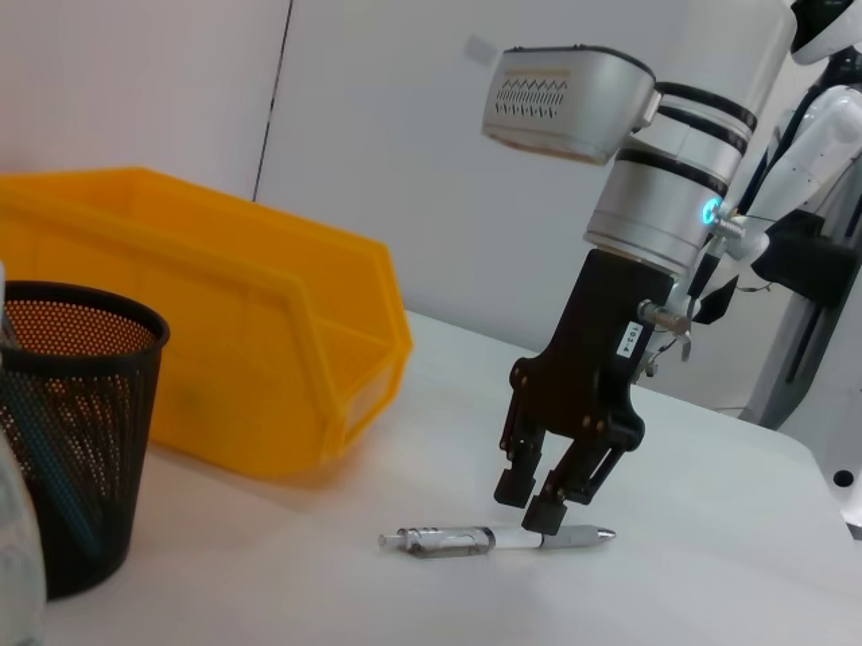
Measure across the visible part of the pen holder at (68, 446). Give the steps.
Real size ≈ 12.3 cm
Edge pixels: (50, 599), (91, 288)
Size in the image = √((91 − 50)² + (599 − 288)²) = 314 px
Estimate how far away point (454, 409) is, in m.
0.603
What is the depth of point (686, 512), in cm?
53.9
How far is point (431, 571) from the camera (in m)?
0.398
